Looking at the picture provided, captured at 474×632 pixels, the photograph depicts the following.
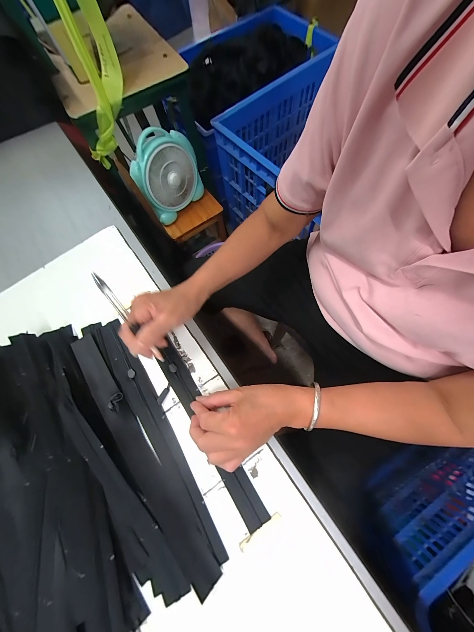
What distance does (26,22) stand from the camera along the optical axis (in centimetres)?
56.6

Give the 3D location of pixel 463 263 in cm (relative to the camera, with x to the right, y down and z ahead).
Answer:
(18.4, -4.2, 18.0)

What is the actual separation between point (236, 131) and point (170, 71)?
26.5 cm

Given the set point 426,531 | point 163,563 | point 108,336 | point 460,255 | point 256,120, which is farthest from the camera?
point 256,120

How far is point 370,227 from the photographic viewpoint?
24.4 centimetres

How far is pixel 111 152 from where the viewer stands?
64.1 centimetres

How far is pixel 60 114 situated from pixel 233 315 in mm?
654

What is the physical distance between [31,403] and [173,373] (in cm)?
18.1

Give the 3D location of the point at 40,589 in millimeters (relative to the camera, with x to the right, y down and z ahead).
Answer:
(-206, 286, 232)

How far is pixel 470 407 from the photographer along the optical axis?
0.243 metres

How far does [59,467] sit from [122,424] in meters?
0.077

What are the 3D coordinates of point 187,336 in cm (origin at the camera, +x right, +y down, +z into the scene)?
(-7.8, 3.3, 35.2)

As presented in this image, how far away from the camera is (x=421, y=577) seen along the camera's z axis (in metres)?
0.358

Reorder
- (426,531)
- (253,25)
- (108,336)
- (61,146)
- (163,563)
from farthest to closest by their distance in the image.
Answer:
(253,25)
(61,146)
(426,531)
(108,336)
(163,563)

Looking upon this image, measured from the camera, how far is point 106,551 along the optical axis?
25.3cm

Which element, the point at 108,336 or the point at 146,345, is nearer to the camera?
the point at 146,345

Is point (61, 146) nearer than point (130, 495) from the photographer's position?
No

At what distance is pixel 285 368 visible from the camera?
103.0 centimetres

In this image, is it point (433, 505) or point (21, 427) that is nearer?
point (21, 427)

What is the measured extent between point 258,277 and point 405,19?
0.365 m

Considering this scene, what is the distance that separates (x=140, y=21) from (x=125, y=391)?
1.045 meters

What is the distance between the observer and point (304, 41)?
110.1cm

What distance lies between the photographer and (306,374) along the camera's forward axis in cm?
101.8
